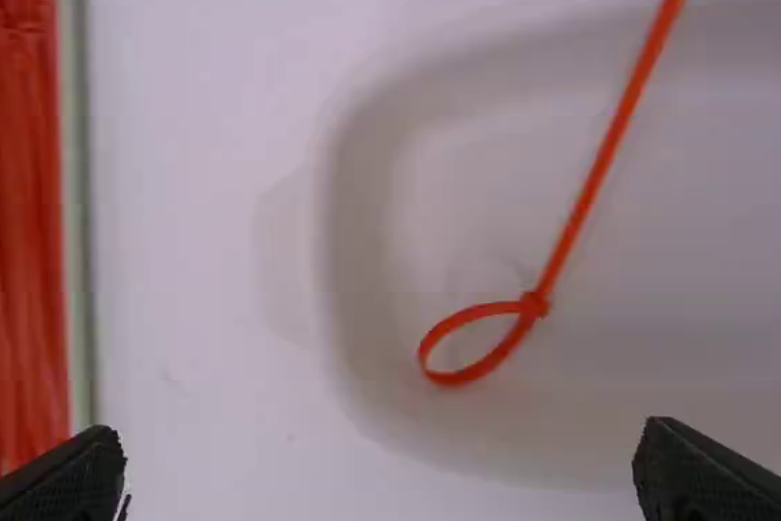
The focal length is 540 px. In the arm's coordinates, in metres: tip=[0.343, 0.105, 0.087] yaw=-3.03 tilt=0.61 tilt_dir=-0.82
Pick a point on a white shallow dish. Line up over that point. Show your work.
White shallow dish: at (463, 145)
Going straight down, the gripper lands at: (505, 350)
Error right in the picture ≈ -0.014 m
Error up in the picture ≈ 0.080 m
Picture right, in the arm's axes = (cos(yaw), sin(yaw)) = (cos(-3.03), sin(-3.03)) = (-0.994, -0.111)
Picture up, in the arm's axes = (-sin(yaw), cos(yaw)) = (0.111, -0.994)
Move = error right · picture right + error up · picture up = -0.014 · (-0.994, -0.111) + 0.080 · (0.111, -0.994) = (0.023, -0.078) m
New position = tip + move = (0.343, 0.105) + (0.023, -0.078) = (0.366, 0.027) m
Length of the move = √(0.023² + (-0.078)²) = 0.081 m
Already lined up (within 0.02 m)? 0.081 ≥ 0.02, so no
